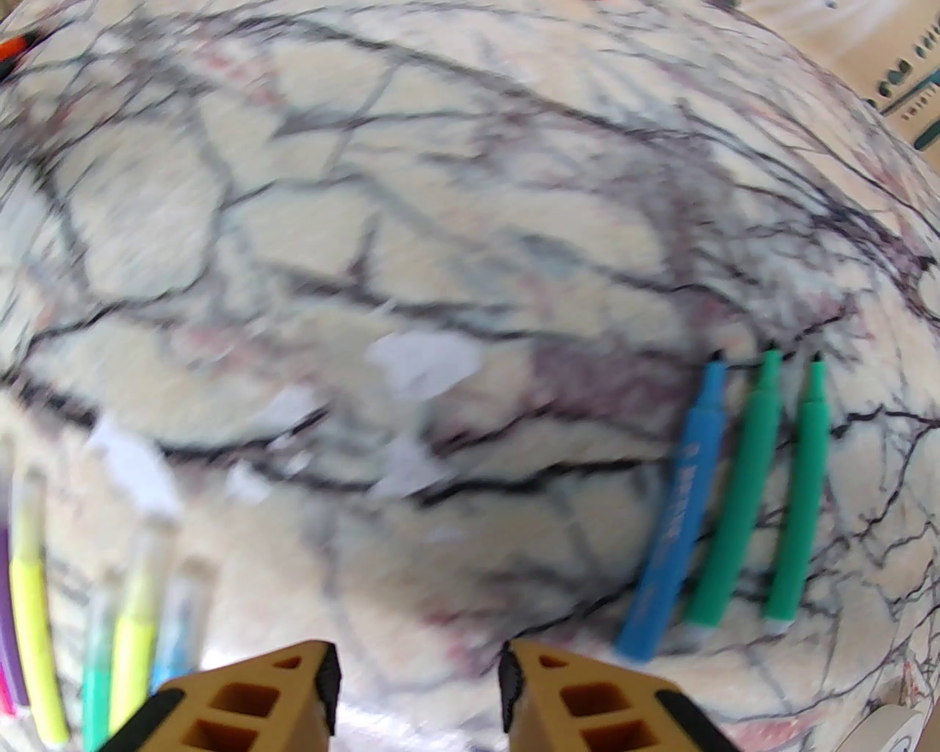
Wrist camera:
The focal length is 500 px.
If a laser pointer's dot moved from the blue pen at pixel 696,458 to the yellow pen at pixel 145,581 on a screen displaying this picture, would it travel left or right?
left
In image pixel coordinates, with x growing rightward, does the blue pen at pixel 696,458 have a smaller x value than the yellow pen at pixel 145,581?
no
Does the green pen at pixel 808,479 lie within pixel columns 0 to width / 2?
no
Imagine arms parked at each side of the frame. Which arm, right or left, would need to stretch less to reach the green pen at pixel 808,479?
right
